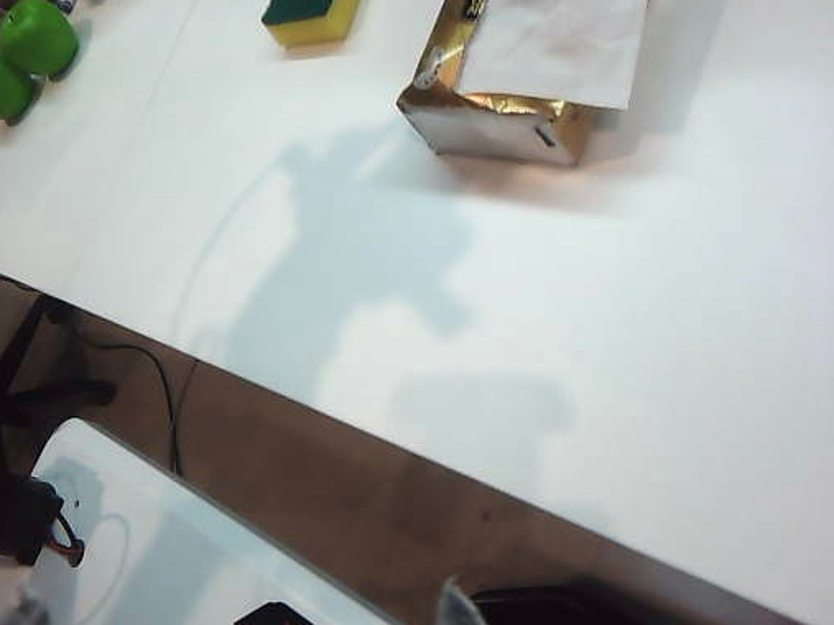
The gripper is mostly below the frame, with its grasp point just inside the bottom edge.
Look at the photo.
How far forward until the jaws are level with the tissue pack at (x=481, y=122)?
It's 34.1cm.

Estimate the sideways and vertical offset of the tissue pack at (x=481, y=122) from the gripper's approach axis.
Move 9.1cm right and 4.5cm down.

